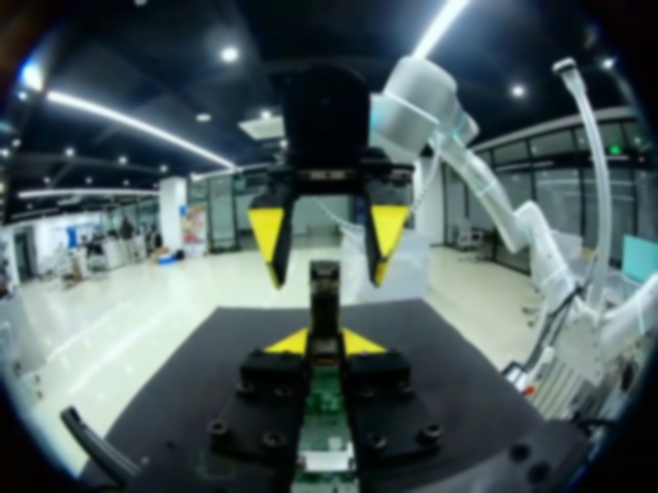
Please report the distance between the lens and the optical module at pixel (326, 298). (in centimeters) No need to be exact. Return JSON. {"result_cm": 11}
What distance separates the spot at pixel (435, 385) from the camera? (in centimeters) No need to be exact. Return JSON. {"result_cm": 29}
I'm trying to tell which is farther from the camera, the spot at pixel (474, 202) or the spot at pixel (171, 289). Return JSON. {"result": "spot at pixel (474, 202)"}
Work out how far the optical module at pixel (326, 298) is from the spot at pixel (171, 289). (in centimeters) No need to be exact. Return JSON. {"result_cm": 394}
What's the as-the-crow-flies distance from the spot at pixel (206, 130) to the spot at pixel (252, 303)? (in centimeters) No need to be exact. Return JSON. {"result_cm": 309}
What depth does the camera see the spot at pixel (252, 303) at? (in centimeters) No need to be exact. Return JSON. {"result_cm": 254}
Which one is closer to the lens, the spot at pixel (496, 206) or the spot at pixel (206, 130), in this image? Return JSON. {"result": "spot at pixel (496, 206)"}
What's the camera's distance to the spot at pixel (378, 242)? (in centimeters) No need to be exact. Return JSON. {"result_cm": 12}
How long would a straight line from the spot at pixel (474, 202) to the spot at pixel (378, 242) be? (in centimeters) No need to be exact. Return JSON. {"result_cm": 567}
